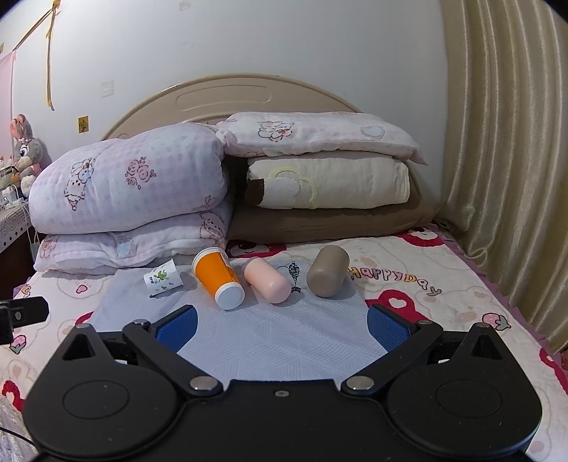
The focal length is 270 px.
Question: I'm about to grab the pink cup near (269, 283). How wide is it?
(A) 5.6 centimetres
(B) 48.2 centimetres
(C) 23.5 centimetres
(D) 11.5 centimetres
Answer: A

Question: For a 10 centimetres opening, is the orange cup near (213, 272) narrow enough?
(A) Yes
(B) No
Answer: A

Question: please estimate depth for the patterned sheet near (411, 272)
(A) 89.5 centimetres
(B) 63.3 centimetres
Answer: B

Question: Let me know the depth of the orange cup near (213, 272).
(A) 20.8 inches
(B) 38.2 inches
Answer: A

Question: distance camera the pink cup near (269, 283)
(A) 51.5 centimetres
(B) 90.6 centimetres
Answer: A

